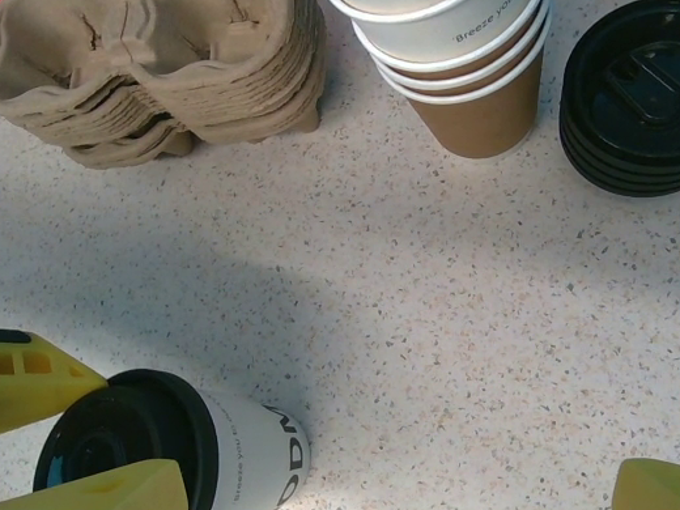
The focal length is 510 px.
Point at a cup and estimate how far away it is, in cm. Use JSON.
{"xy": [241, 453], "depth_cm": 23.2}
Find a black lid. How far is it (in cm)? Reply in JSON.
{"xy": [148, 416], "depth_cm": 20.4}
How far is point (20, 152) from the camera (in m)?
0.47
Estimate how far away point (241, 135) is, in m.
0.33
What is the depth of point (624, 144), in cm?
24.4
